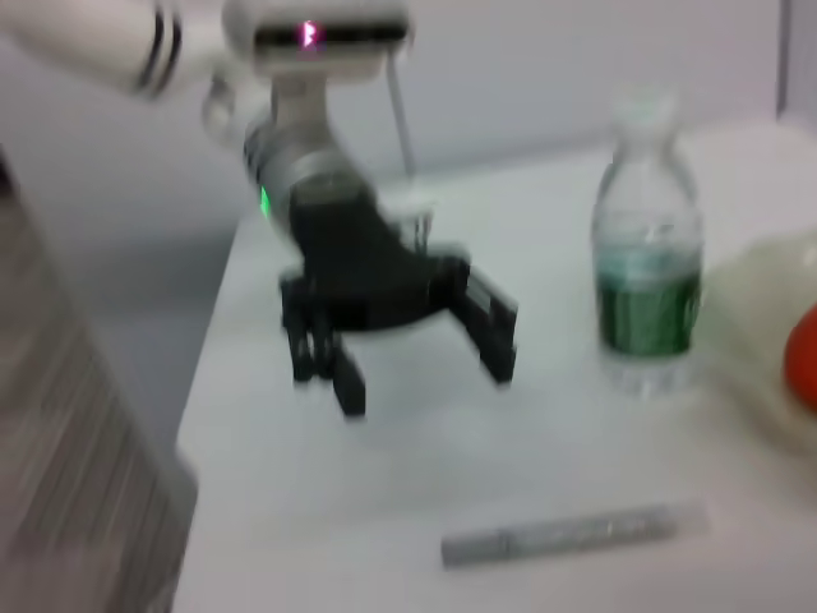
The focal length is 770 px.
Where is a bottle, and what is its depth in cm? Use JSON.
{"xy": [647, 220], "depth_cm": 41.4}
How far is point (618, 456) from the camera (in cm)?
43.1
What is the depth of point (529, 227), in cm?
70.1
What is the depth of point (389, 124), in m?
0.842
